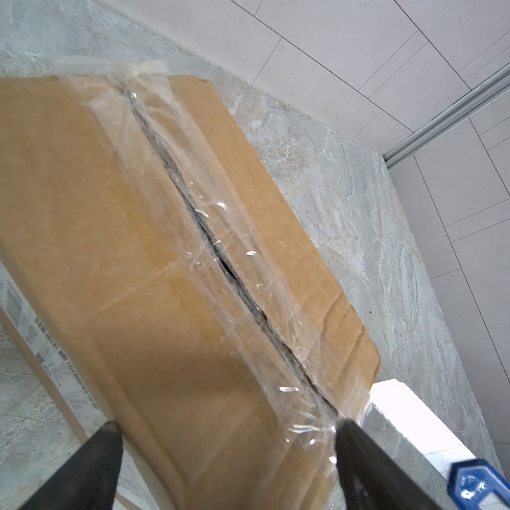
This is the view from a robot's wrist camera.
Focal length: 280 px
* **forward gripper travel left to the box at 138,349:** 11 millimetres
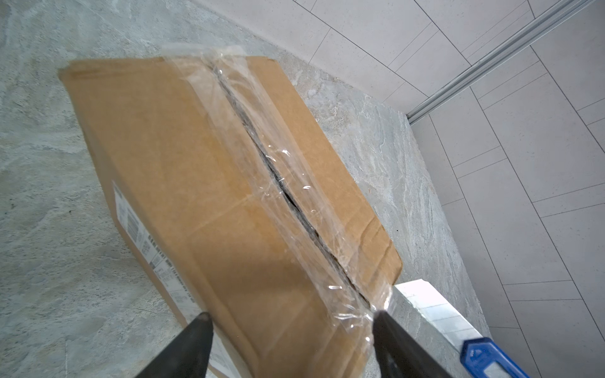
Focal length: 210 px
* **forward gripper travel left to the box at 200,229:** 15 millimetres
